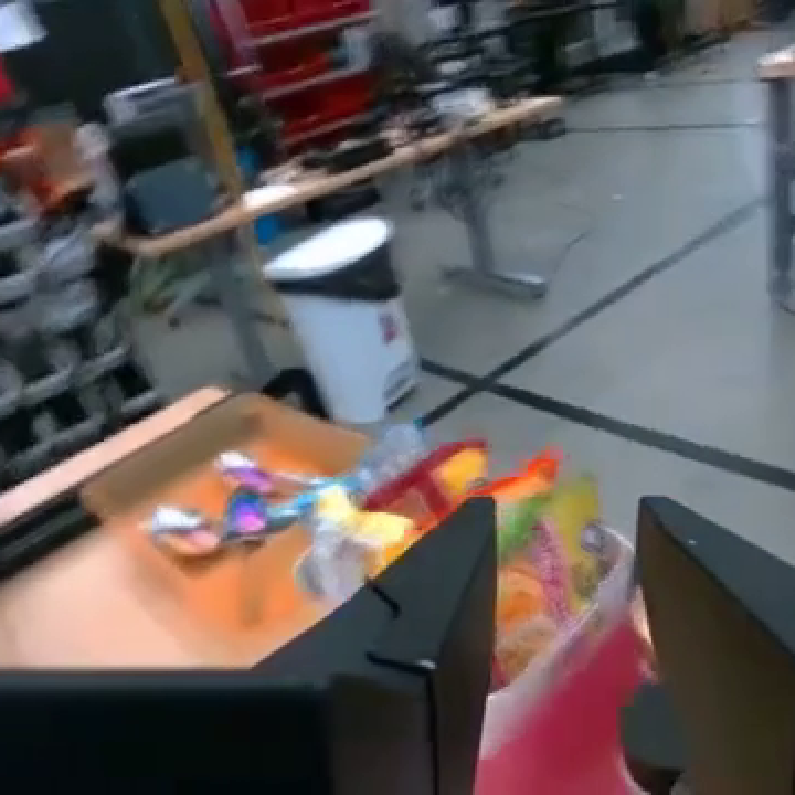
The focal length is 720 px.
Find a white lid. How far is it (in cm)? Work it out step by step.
Position in the image: (352, 239)
Edge pixels: (268, 278), (389, 224)
Span in pixels = √((389 - 268)² + (278 - 224)²) = 133 px
True span ≈ 44.9 cm
Distance = focal length × true span / span in pixels = 720 × 44.9 / 133 = 243.1 cm
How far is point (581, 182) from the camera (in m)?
4.63
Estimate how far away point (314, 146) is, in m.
2.92
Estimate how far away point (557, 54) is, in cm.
623.4
